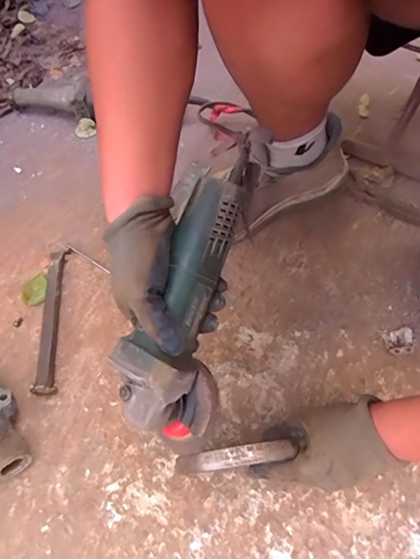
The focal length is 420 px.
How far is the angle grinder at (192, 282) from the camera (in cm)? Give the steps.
Opposite edges: (240, 145), (202, 436)
True size ≈ 30.2 cm
Size in the image = √((240 - 202)² + (436 - 145)²) = 293 px
Distance from the camera = focal length × true size / size in the image = 420 × 30.2 / 293 = 43.3 cm
